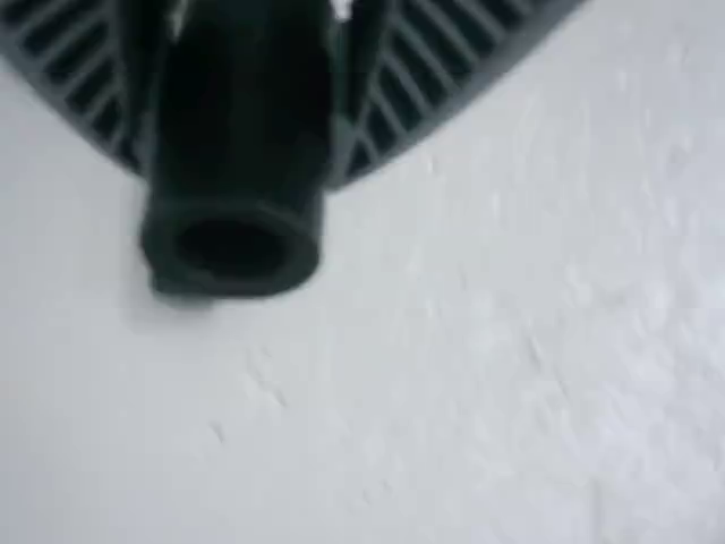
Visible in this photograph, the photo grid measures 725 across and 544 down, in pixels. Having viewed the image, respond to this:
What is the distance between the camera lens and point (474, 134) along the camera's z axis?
25.5 cm

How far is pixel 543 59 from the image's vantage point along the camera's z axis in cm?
25.2

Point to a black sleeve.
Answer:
(232,245)

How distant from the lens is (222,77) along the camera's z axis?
8.0cm

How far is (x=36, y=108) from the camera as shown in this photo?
0.814 ft

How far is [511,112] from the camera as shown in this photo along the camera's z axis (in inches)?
10.01

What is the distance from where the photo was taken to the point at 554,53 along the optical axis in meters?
0.25

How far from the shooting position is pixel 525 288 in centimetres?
26.3

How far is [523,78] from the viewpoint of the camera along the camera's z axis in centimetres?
25.3
